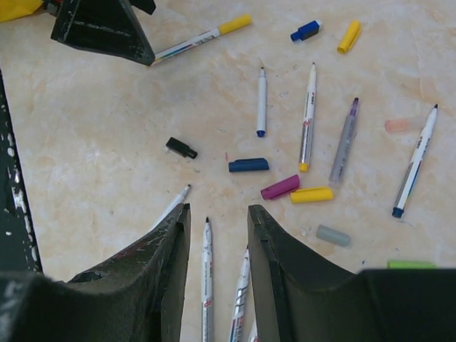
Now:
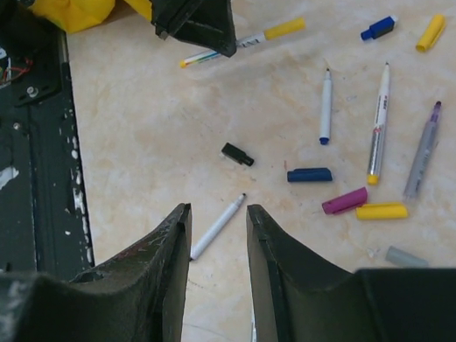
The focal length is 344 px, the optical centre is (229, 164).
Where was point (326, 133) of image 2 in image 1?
[263, 126]
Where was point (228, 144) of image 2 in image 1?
[172, 139]
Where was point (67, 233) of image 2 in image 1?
[8, 233]
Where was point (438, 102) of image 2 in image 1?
[356, 98]
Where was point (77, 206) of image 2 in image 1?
[17, 206]
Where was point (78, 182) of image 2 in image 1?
[17, 181]
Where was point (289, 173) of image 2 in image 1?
[230, 164]
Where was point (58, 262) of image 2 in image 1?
out of view
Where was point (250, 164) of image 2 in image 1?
[194, 156]
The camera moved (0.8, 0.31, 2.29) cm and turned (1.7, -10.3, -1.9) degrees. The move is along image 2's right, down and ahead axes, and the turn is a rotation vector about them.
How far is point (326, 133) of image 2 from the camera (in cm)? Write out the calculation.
Same point in image 1: (263, 126)
Lens distortion: small
Corrected for the turn = (263, 126) rotated by (-1.7, 10.3, 1.9) degrees = (328, 137)
Shift in y = 137 - 133 = 4 px, too small to triangulate
Depth ~ 33.8 cm
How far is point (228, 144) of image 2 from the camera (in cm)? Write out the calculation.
Same point in image 1: (172, 139)
Lens distortion: small
Corrected for the turn = (172, 139) rotated by (-1.7, 10.3, 1.9) degrees = (235, 149)
Shift in x = 235 - 228 = 7 px, too small to triangulate
Depth ~ 35.7 cm
